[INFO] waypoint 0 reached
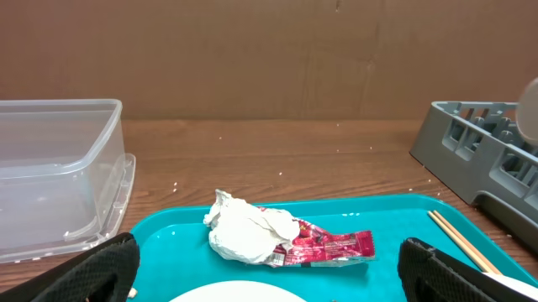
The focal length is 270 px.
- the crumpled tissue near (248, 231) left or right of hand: Left.
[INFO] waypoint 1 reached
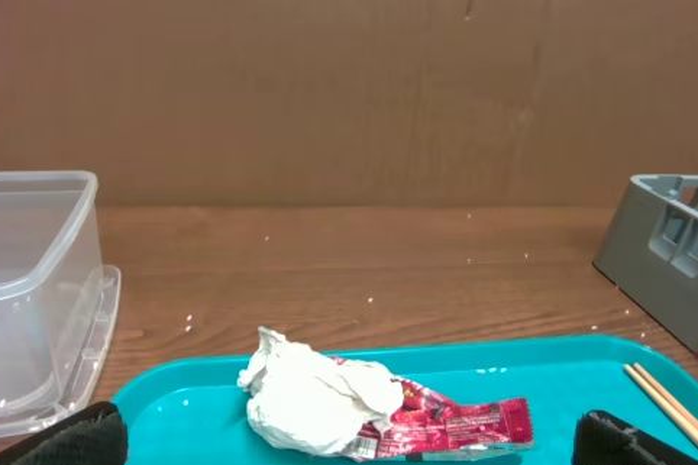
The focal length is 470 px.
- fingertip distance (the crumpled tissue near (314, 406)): 18.2 cm.
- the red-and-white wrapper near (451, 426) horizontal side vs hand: Right.
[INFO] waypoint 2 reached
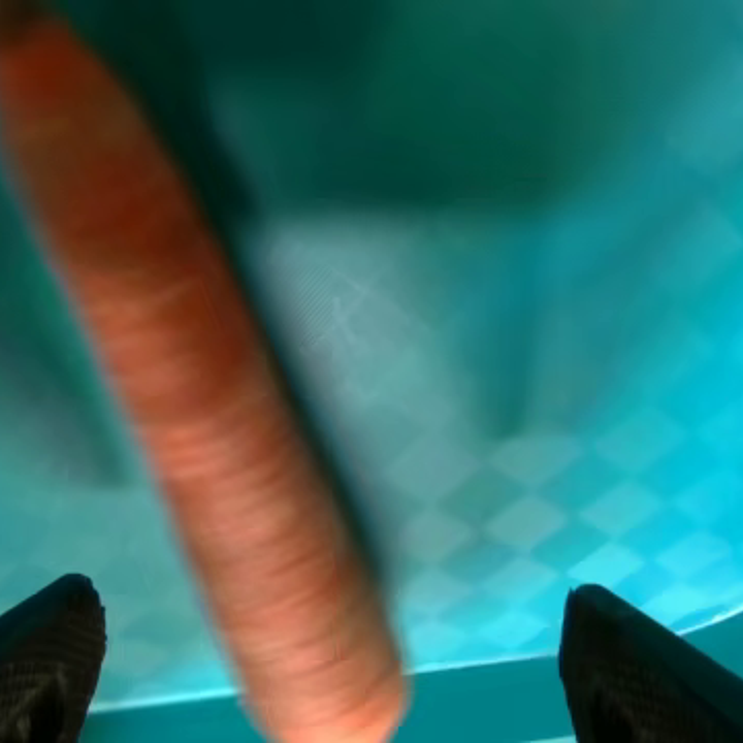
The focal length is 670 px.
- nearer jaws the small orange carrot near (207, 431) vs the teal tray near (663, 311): The small orange carrot.
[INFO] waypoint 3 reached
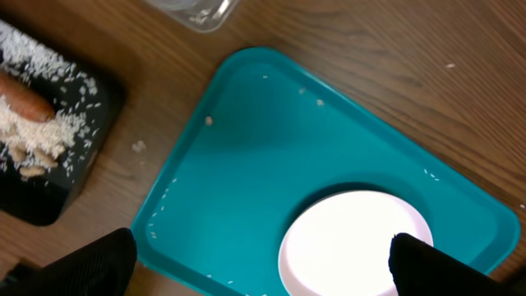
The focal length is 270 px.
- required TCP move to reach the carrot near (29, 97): Left by 23.8 cm, then up by 0.1 cm, then forward by 19.3 cm.
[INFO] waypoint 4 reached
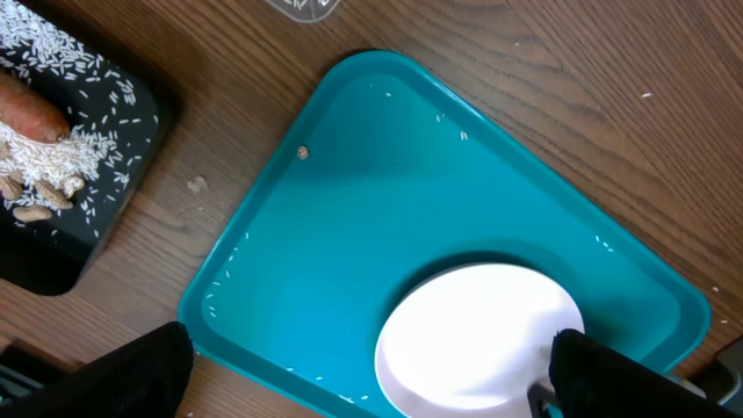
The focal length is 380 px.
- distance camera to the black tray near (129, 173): 28.3 cm.
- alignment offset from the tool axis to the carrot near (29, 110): Left by 22.8 cm, then up by 2.2 cm.
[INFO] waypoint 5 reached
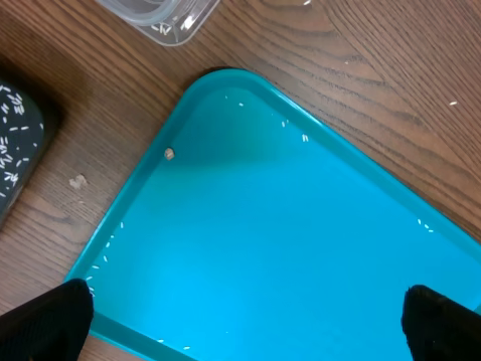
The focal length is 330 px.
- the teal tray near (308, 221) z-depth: 32.3 cm.
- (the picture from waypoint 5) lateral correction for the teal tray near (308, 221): Right.
